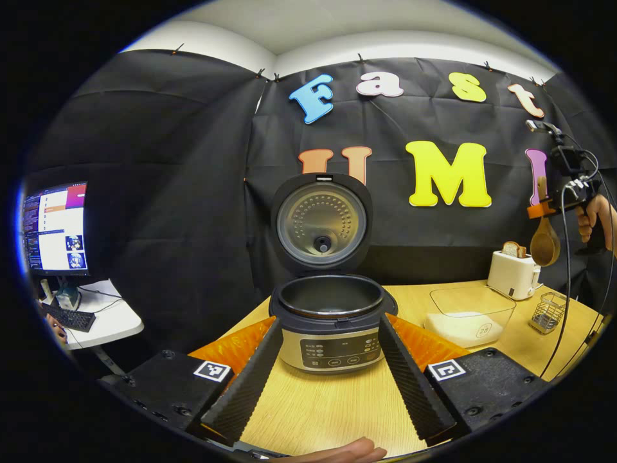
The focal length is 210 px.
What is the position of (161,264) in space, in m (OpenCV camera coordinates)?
(-0.599, 0.145, 0.657)

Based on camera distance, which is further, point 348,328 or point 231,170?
point 231,170

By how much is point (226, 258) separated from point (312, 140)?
685mm

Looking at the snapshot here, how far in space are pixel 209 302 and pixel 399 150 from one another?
1.045 m

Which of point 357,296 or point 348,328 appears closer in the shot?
point 348,328

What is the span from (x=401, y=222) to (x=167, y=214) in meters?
0.899

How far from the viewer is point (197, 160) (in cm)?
73.4

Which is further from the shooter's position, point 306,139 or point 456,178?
point 306,139

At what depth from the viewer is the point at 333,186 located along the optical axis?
0.390 metres

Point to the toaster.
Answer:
(511,274)

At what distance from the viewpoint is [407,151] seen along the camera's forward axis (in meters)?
0.635

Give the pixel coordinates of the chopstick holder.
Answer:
(547, 314)

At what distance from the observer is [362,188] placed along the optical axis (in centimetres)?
39.0

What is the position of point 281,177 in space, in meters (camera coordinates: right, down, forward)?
(-0.120, -0.256, 0.831)

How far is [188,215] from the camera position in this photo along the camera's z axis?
0.729 metres

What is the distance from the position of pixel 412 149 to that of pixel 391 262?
0.489 meters

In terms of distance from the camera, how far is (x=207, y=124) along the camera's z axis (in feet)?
2.391

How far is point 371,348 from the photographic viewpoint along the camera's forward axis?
0.236 m

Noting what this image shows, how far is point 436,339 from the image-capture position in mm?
86
